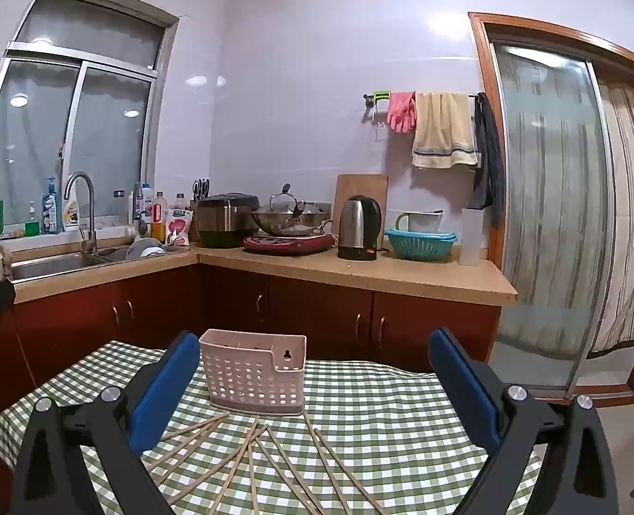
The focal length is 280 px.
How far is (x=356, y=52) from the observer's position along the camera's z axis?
122.6cm

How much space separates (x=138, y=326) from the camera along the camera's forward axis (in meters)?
0.845

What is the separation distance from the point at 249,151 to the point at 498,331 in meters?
1.821

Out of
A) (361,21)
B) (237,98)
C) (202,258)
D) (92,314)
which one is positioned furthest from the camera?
(237,98)

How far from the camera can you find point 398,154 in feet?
4.067

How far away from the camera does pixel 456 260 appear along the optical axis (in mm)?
1081

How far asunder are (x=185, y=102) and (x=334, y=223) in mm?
1257

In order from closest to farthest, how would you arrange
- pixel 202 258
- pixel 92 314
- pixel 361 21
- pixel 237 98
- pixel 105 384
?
1. pixel 105 384
2. pixel 92 314
3. pixel 202 258
4. pixel 361 21
5. pixel 237 98

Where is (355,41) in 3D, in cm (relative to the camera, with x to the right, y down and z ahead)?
(21.5, -119.0, 121.5)

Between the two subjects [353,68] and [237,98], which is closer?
[353,68]

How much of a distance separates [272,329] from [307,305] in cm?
18.5

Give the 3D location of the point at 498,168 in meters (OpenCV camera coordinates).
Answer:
(0.748, -0.364, 0.950)

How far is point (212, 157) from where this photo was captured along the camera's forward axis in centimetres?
175.8

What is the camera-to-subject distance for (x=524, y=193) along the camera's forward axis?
1.191 meters

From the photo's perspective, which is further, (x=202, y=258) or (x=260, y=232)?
(x=260, y=232)

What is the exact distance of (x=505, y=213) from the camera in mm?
1004

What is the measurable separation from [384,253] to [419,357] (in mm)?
544

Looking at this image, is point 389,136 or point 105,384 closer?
point 105,384

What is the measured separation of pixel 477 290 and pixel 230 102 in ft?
5.919

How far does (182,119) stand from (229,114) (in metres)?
0.322

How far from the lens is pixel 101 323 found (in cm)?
70.5

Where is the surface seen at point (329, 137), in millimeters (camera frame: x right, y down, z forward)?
(67, -625, 1379)

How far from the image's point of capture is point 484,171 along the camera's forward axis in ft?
3.259
